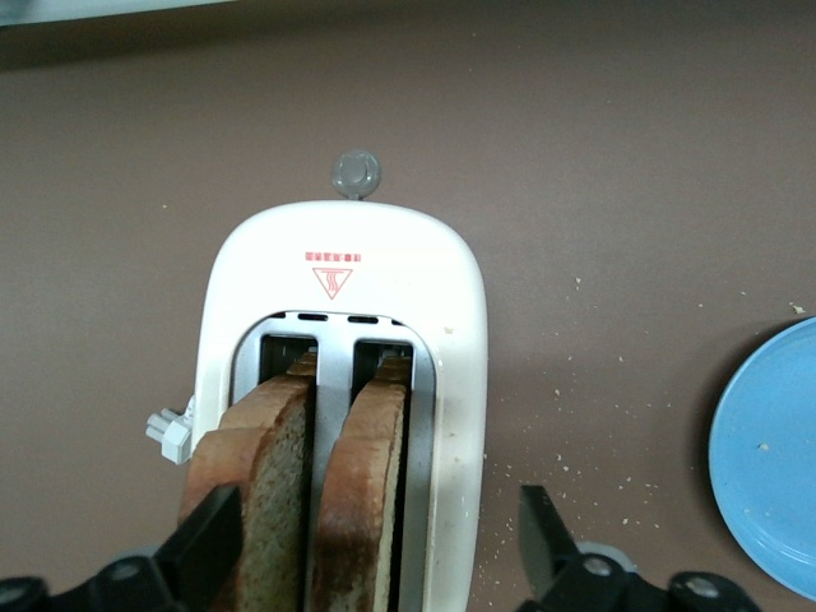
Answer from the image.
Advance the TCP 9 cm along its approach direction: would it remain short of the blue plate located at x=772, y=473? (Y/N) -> Y
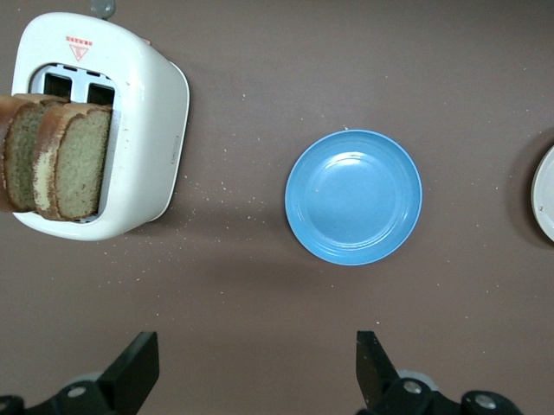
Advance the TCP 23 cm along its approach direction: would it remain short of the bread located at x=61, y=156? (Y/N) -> N
